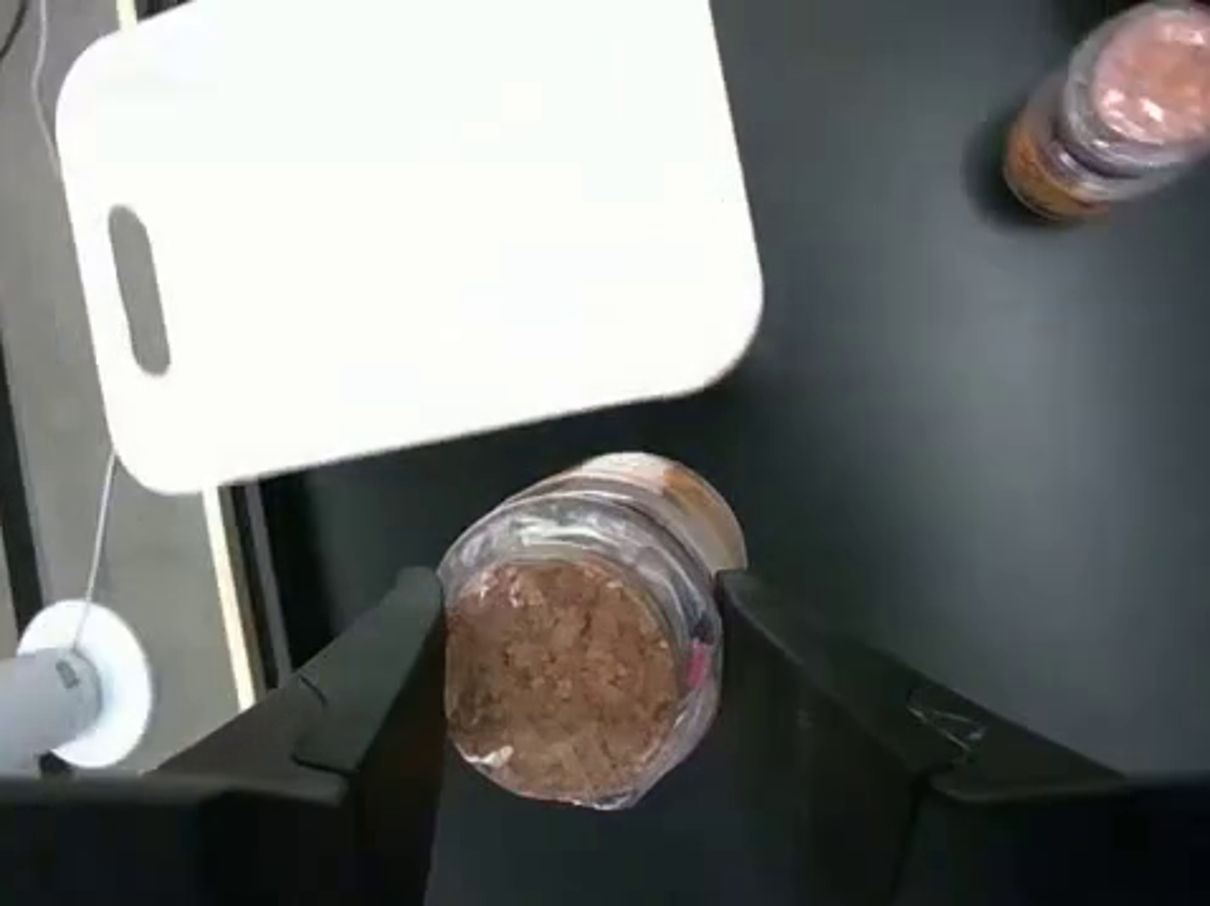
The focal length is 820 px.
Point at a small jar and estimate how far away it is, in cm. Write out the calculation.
Pixel: (1140, 110)
Endpoints: (1072, 57), (1183, 168)
Apparent size = √((1183 - 1072)² + (168 - 57)²) = 157 px
True size ≈ 3.8 cm
Depth = focal length · true size / apparent size = 820 · 3.8 / 157 = 19.8 cm
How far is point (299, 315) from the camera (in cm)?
27.1
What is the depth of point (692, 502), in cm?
12.7
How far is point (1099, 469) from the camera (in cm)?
24.2
